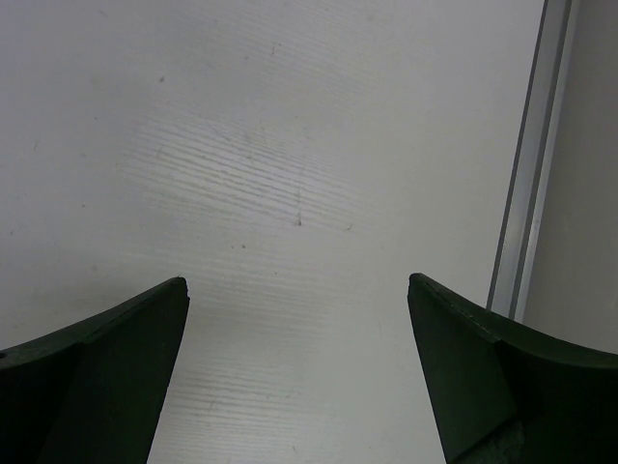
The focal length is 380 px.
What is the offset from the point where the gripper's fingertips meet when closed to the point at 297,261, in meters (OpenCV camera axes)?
(-0.004, -0.001, 0.113)

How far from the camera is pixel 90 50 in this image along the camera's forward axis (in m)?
0.216

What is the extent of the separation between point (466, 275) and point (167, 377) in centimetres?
25.6

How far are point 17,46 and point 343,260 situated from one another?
228 mm

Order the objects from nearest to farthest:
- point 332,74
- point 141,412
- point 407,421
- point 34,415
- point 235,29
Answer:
point 34,415, point 141,412, point 235,29, point 332,74, point 407,421

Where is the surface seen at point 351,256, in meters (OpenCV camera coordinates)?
(0.029, 0.016, 0.276)

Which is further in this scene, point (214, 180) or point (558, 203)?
point (558, 203)

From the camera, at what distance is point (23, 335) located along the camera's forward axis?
208mm

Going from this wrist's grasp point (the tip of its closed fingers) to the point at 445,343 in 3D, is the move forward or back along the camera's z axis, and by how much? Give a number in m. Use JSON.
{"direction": "back", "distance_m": 0.041}

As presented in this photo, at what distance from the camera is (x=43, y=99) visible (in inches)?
8.23

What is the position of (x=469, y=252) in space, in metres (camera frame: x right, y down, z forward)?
(0.131, 0.015, 0.313)

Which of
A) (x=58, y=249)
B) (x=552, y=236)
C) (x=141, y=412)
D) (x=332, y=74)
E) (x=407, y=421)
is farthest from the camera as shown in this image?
(x=552, y=236)

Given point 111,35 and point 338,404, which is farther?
point 338,404

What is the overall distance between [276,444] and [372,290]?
4.92 inches

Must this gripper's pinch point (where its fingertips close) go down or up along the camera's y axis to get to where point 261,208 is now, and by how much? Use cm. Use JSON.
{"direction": "up", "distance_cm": 3.7}

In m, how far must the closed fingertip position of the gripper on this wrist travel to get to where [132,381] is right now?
0.067

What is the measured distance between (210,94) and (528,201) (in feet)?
0.962

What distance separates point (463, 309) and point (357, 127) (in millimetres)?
199

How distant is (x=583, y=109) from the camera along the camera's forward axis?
37.1cm

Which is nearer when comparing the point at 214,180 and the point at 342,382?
the point at 214,180

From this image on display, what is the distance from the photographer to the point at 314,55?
0.263 m

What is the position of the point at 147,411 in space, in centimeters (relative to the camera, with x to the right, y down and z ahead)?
(-4.8, 5.2, 11.1)

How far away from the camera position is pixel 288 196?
258 millimetres

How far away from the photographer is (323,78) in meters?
0.265

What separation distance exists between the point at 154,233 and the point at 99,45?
11.2 cm

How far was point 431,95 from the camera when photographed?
297 mm

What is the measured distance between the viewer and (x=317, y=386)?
0.268 metres
